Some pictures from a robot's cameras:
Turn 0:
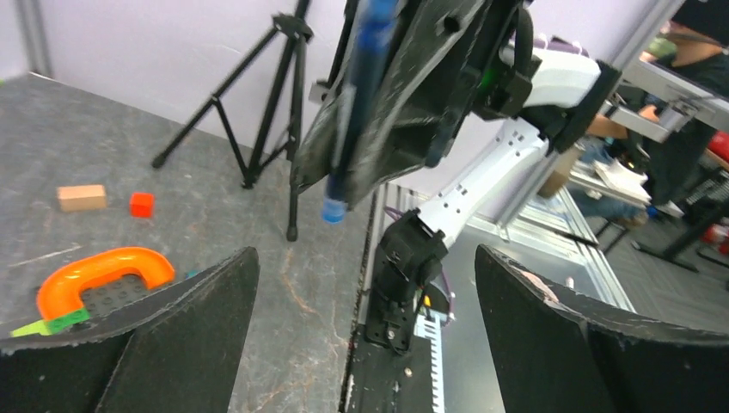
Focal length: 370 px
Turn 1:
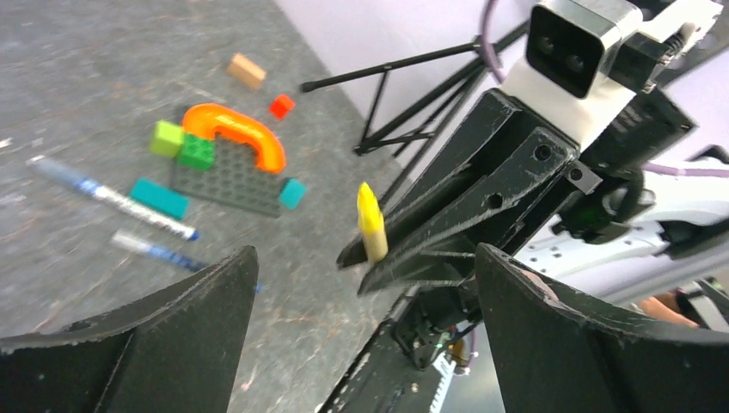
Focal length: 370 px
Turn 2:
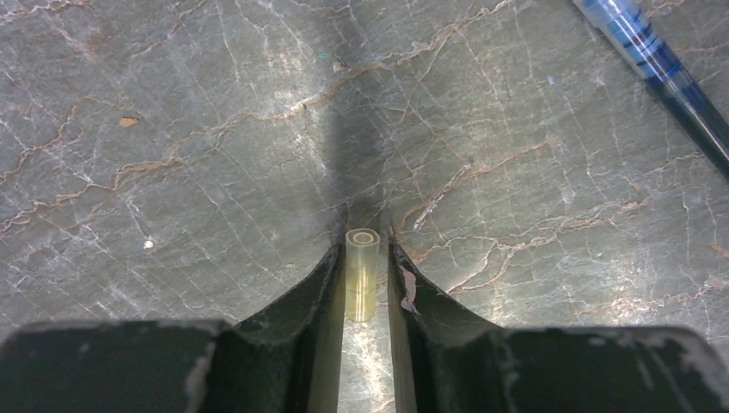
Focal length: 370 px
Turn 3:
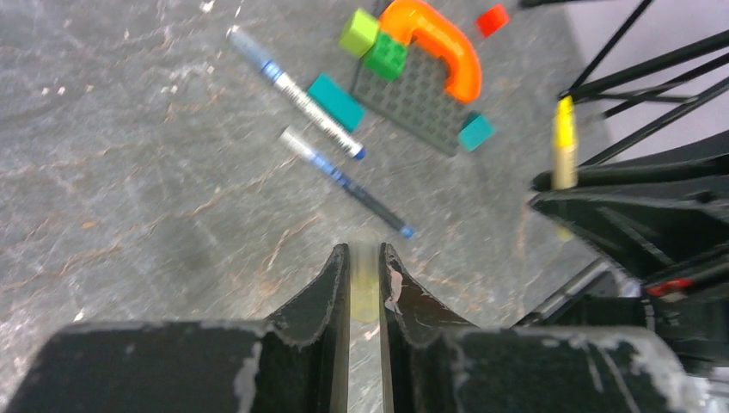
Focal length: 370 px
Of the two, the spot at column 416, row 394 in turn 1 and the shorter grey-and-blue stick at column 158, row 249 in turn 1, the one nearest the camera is the shorter grey-and-blue stick at column 158, row 249 in turn 1.
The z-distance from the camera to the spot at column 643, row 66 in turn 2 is 110 mm.
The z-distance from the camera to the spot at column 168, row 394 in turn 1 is 82 mm.
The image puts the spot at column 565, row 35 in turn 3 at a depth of 596 mm.
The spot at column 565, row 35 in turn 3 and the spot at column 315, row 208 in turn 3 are 546 mm apart.
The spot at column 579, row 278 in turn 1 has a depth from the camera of 751 mm.
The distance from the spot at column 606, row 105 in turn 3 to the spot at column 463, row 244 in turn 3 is 443 mm.
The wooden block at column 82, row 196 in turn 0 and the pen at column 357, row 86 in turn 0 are 551 mm apart.
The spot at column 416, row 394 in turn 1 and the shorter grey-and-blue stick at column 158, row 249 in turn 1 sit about 345 mm from each other.
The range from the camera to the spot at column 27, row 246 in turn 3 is 196 mm.
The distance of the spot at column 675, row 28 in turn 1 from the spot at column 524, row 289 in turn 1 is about 145 mm.
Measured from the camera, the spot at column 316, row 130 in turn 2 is 128 mm away.
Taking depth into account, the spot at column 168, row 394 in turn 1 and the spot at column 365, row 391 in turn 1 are 375 mm apart.
